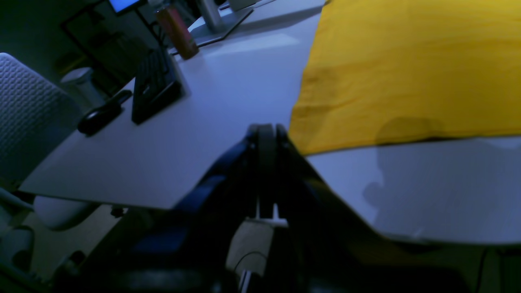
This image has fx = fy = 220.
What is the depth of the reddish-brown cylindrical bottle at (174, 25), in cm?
57.6
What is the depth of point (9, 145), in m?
0.935
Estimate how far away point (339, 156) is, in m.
0.211
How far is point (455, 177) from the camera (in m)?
0.159
